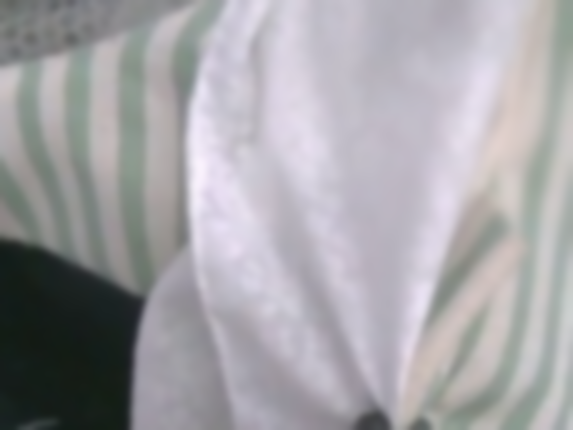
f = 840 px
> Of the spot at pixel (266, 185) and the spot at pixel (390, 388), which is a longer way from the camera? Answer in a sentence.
Comparing the spot at pixel (266, 185) with the spot at pixel (390, 388), the object at greater depth is the spot at pixel (266, 185).
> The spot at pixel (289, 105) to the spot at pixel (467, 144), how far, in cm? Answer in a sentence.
The distance from the spot at pixel (289, 105) to the spot at pixel (467, 144) is 3.4 cm.
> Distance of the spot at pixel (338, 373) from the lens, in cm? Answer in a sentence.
The spot at pixel (338, 373) appears at a camera distance of 14.1 cm.
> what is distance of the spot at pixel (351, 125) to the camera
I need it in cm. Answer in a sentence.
In this image, the depth of the spot at pixel (351, 125) is roughly 15.6 cm.
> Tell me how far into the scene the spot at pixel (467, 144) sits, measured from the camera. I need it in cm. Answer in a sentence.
Looking through the camera, the spot at pixel (467, 144) is about 14.7 cm away.
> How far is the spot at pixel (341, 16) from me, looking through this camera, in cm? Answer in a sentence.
The picture puts the spot at pixel (341, 16) at a depth of 16.4 cm.
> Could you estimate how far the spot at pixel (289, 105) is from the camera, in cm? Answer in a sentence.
The distance from the camera to the spot at pixel (289, 105) is 16.0 cm.
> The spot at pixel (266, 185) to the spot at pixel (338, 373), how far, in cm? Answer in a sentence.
Taking depth into account, the spot at pixel (266, 185) and the spot at pixel (338, 373) are 3.7 cm apart.
